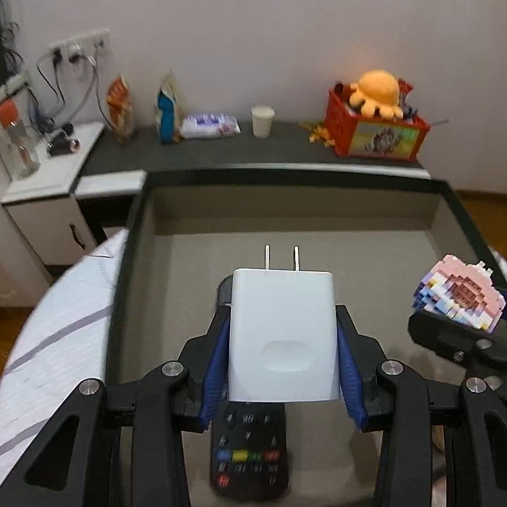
Input: For my lab report, what is the width of the white charger block at [284, 331]? [centimetres] Reply in plain English.
Output: It's about 3.7 centimeters across.
Input: How far away does the white charger block at [284, 331] sit from the point where this was shot? [centimetres] Reply in plain English.
Output: About 9.5 centimeters.
Input: For the log: distance between the white charger block at [284, 331] and the black remote at [248, 433]? [centimetres] Reply in plain English.
Output: roughly 9.1 centimeters
